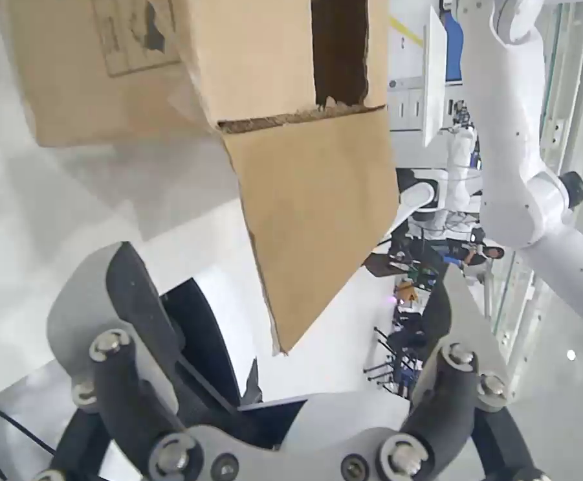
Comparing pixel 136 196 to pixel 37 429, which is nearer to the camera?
pixel 136 196

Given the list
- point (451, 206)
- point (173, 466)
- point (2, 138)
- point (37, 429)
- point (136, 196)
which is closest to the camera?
point (173, 466)

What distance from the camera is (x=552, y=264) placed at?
1.494 ft

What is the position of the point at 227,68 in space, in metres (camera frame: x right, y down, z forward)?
(-0.027, -0.072, 0.130)

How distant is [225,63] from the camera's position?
0.128 m

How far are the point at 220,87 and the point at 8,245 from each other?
183 millimetres

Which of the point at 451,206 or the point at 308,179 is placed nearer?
the point at 308,179

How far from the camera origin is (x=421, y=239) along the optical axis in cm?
254.2

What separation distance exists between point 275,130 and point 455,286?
0.117m

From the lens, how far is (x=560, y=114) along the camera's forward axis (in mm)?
5014

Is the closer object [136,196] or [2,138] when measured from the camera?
[2,138]

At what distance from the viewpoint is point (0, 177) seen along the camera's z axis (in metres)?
0.187

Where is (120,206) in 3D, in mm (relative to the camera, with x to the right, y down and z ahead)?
(-145, -29, 259)

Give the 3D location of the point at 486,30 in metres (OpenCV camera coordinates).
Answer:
(0.239, -0.260, 0.372)

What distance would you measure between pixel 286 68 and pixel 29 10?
0.137 metres

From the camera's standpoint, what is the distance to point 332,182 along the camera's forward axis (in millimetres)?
230

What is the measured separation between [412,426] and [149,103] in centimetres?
15.1

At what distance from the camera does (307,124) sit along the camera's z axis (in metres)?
0.197

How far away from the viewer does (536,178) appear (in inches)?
17.37

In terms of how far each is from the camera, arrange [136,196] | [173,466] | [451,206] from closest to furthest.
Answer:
1. [173,466]
2. [136,196]
3. [451,206]

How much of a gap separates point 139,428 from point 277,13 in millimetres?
180

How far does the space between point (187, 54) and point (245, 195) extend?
6.1cm

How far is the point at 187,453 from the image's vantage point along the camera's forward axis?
57 mm
